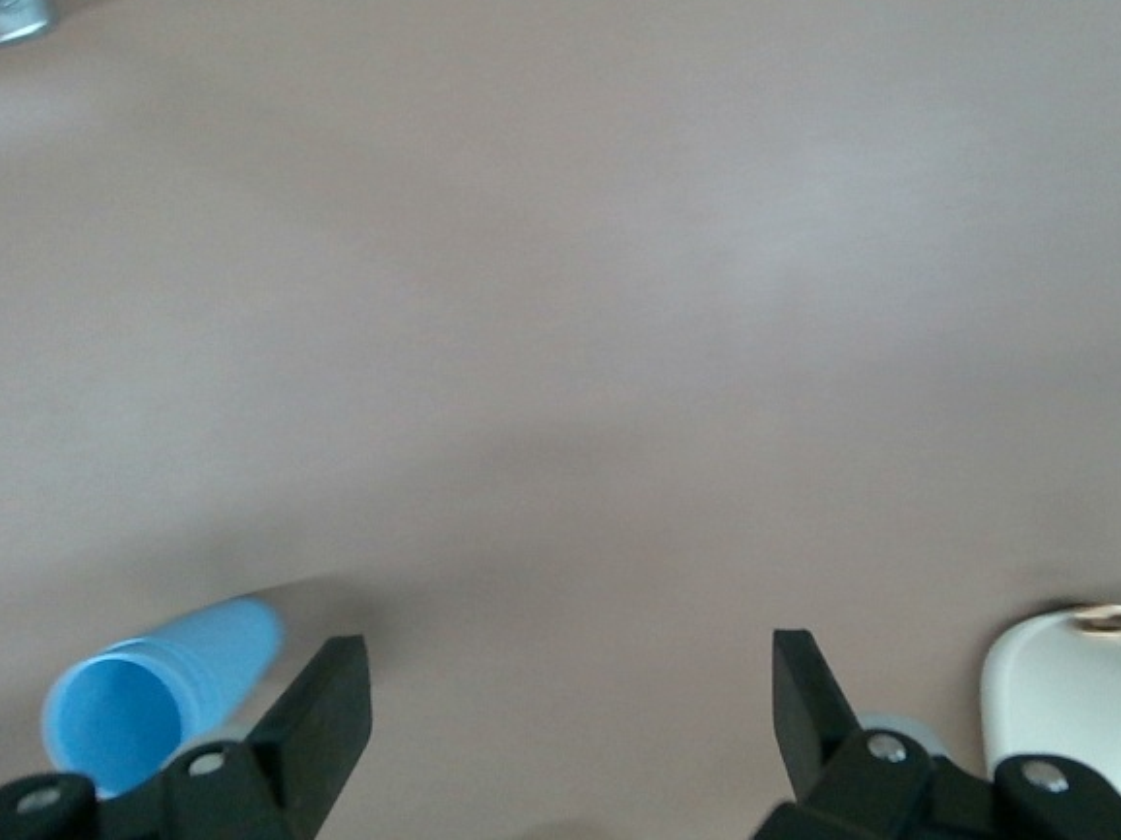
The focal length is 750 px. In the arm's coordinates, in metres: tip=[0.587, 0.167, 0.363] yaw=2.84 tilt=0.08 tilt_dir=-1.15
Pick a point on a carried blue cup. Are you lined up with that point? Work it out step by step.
Carried blue cup: at (97, 712)
Spot straight below the gripper: (630, 435)
Offset right in the image ≈ -0.309 m
Offset up in the image ≈ -0.148 m
Image right, in the arm's axes = (cos(yaw), sin(yaw)) = (cos(2.84), sin(2.84)) = (-0.955, 0.297)
Image up, in the arm's axes = (-sin(yaw), cos(yaw)) = (-0.297, -0.955)
Move = offset right × image right + offset up × image up = -0.309 × (-0.955, 0.297) + (-0.148) × (-0.297, -0.955) = (0.339, 0.050) m
Target = tip + move = (0.587, 0.167) + (0.339, 0.050) = (0.926, 0.217) m
Distance to move = √(0.339² + 0.050²) = 0.343 m
Lined up (within 0.02 m)? 0.343 ≥ 0.02, so no
